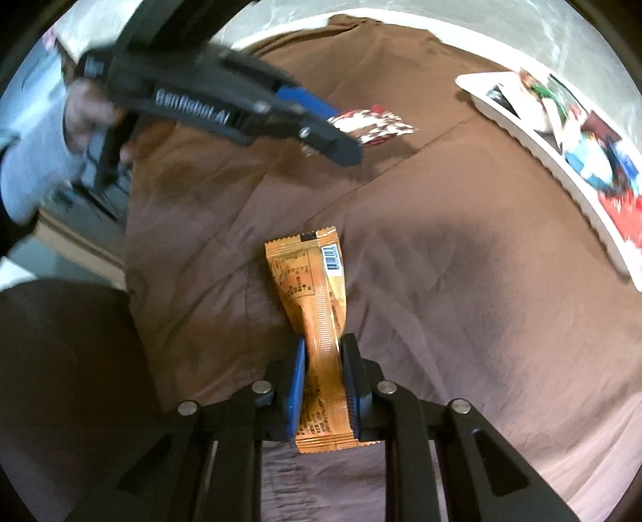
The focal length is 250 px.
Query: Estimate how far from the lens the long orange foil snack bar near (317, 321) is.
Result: It's roughly 11.4cm from the lens.
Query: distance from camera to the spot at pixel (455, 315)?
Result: I'd estimate 12.3cm.
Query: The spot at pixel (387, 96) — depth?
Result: Depth: 19.5cm.
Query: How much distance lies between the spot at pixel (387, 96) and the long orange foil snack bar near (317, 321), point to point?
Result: 23.3cm or so.
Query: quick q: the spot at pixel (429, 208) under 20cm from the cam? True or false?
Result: True.
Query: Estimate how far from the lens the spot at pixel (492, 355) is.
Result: Approximately 11.0cm.
